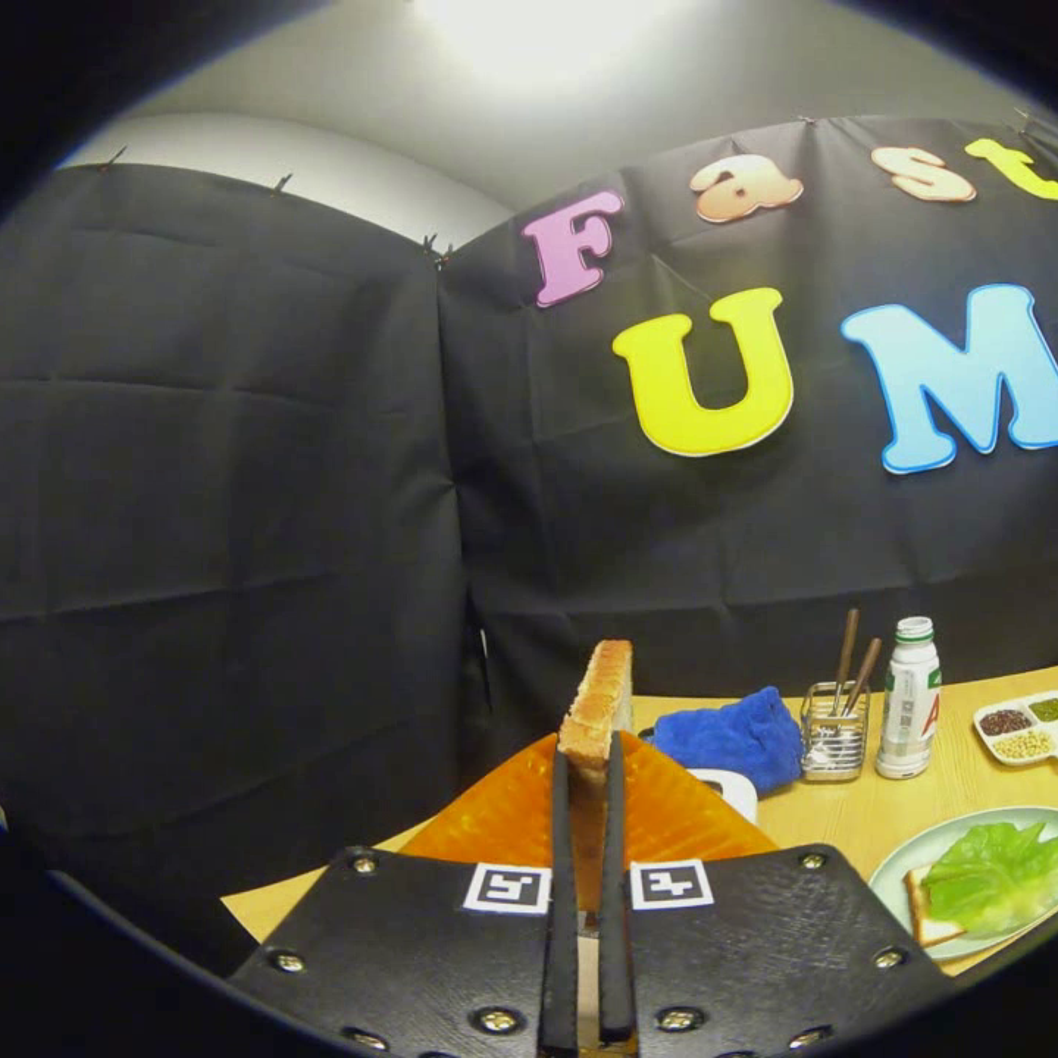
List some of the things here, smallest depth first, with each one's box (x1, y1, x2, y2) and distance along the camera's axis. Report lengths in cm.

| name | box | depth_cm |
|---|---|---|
| white bottle | [876, 617, 942, 779] | 36.7 |
| metal wire basket | [801, 680, 870, 782] | 42.8 |
| blue cloth | [652, 686, 802, 795] | 46.6 |
| yellow letter U | [613, 288, 794, 457] | 76.7 |

